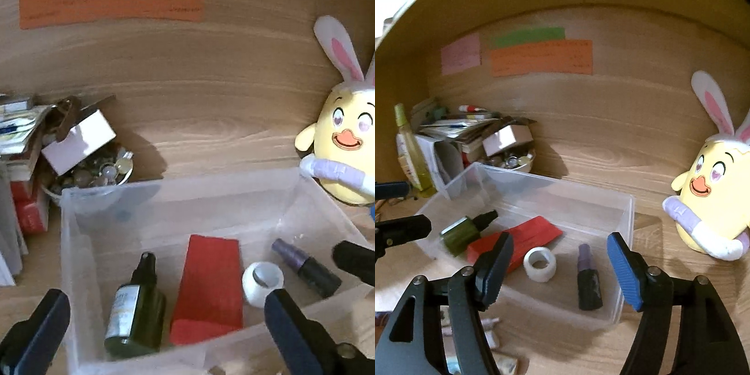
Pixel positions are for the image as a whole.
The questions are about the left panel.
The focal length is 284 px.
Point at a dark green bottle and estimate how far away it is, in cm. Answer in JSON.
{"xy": [138, 316], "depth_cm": 19.2}
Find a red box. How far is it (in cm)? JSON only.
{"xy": [210, 288], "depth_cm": 23.7}
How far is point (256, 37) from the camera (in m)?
0.300
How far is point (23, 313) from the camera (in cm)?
23.0
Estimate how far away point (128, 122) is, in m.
0.344
